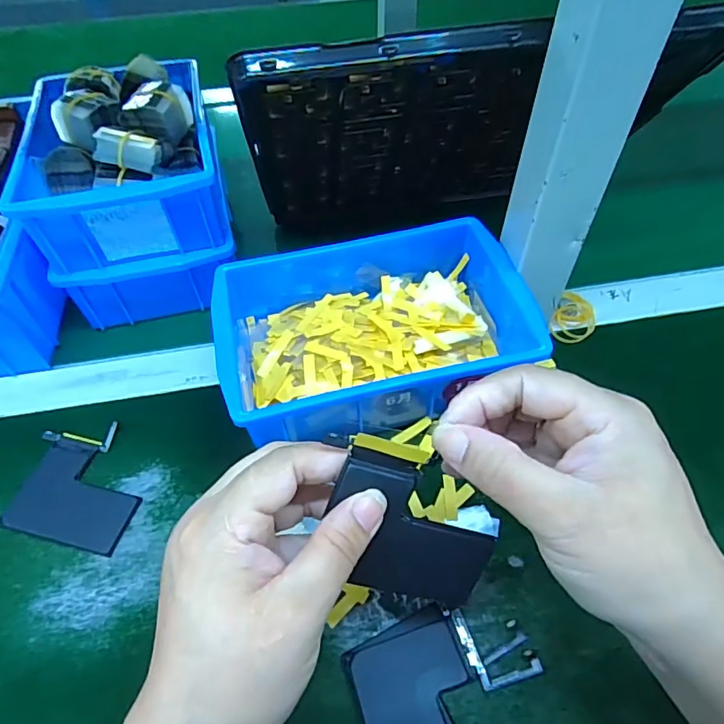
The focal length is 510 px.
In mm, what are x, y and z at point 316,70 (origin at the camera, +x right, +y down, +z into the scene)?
(-23, -150, 262)

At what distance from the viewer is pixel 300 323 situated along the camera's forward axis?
374 millimetres

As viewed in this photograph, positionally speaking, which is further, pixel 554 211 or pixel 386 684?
pixel 554 211

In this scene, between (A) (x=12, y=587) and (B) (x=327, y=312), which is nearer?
(A) (x=12, y=587)

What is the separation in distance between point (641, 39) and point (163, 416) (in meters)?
0.352

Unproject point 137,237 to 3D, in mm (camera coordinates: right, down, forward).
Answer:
(-158, -87, 356)

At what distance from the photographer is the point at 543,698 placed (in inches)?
9.85

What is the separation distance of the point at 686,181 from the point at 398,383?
196.6 centimetres

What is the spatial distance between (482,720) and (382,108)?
13.51 inches

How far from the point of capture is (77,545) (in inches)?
11.86

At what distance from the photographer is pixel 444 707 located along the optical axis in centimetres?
24.5

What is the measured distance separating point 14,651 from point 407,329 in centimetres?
29.6

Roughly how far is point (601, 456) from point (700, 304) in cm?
31.5

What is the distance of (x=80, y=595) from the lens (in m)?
0.286

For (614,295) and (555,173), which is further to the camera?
(614,295)

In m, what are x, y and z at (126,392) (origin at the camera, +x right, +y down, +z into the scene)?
(-0.173, 0.022, 0.372)

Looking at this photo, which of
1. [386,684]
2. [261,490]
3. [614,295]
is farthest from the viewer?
[614,295]

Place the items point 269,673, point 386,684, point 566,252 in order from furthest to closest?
point 566,252 > point 386,684 > point 269,673

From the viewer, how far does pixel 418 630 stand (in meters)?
0.262

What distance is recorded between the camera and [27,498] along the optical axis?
0.320 m

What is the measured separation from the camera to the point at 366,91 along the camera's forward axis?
29.5 cm

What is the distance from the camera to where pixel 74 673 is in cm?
26.4

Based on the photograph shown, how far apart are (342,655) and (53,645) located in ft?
0.506
